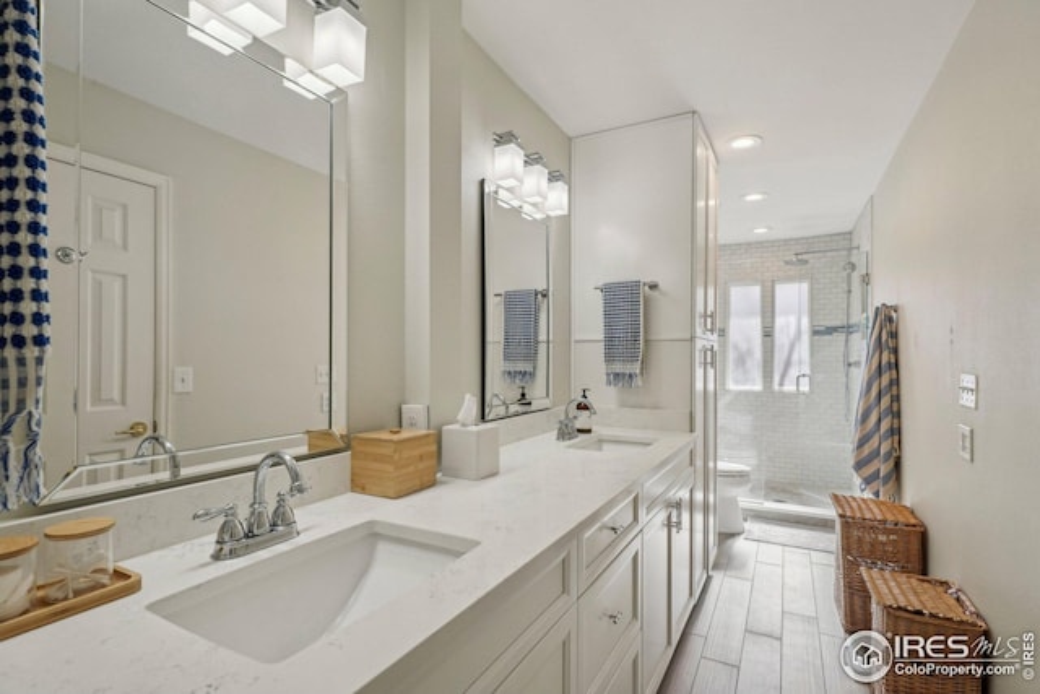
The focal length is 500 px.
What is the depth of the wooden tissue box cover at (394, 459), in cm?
139.6
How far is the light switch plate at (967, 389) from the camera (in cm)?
178.9
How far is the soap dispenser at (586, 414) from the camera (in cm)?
262.9
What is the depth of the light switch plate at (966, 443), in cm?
178.6
